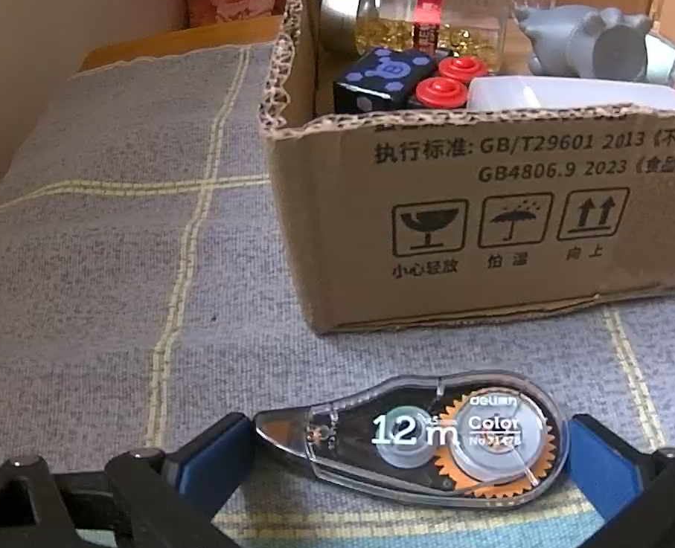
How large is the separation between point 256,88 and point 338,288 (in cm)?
17.9

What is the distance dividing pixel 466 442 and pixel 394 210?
6.2cm

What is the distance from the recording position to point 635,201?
14.1 centimetres

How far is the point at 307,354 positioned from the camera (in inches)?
6.89

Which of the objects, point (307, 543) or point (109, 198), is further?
point (109, 198)

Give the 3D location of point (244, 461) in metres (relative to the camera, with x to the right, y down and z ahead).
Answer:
(-0.025, 0.047, 0.135)

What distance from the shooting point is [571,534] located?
126 mm

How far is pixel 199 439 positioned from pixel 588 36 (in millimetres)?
212

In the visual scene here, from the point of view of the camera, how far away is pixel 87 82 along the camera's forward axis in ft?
1.09

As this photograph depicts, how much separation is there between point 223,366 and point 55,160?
0.570ft

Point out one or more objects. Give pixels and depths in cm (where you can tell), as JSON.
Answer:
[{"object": "clear correction tape dispenser", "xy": [417, 436]}, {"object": "dark dotted block", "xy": [384, 77], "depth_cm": 20.1}, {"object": "grey checked blanket", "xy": [82, 253], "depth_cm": 21.5}, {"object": "open cardboard box", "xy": [565, 215], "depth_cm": 14.4}]

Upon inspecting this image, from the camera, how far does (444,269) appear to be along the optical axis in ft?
0.52

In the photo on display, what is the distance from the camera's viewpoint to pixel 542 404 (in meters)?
0.14

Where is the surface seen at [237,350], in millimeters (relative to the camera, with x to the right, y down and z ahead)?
(-33, 25, 178)

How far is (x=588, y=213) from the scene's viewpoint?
0.472ft

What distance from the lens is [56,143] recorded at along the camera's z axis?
27.8cm

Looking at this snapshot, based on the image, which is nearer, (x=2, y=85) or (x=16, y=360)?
(x=16, y=360)
